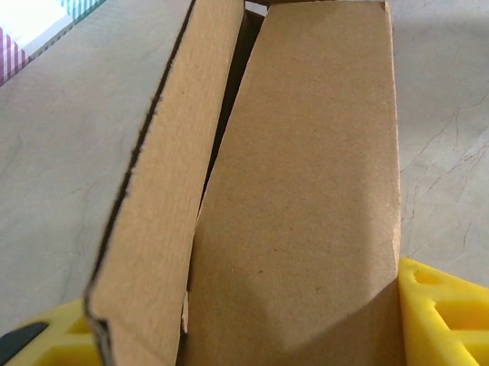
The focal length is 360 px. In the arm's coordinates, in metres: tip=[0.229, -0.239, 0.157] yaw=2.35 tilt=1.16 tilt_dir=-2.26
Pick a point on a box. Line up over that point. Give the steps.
Box: pixel (284, 277)
Going straight down, the gripper lands at: (288, 284)
Gap right in the image: about 0.003 m
Gap up in the image: about -0.006 m
Image right, in the arm's axes = (cos(yaw), sin(yaw)) = (cos(2.35), sin(2.35)) = (-0.703, 0.711)
Image up, in the arm's axes = (-sin(yaw), cos(yaw)) = (-0.711, -0.703)
Move = gap right * image right + gap up * image up = 0.003 * (-0.703, 0.711) + (-0.006) * (-0.711, -0.703) = (0.002, 0.006) m
Target = tip + move = (0.229, -0.239) + (0.002, 0.006) = (0.231, -0.233) m
Length of the move = sqrt(0.002^2 + 0.006^2) = 0.006 m
Lined up already (within 0.02 m)? 0.006 < 0.02, so yes
